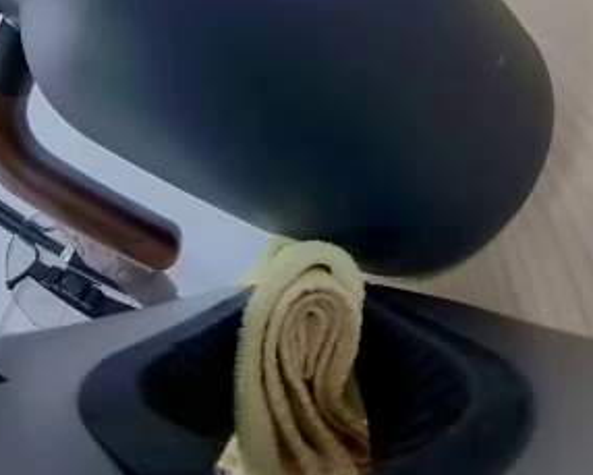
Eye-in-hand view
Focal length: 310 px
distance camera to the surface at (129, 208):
13.0 cm
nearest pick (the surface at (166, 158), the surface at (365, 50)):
The surface at (365, 50)
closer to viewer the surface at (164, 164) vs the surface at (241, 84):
The surface at (241, 84)
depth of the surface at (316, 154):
7.4 cm
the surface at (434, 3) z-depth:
5.7 cm
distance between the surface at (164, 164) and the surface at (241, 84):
3.7 cm
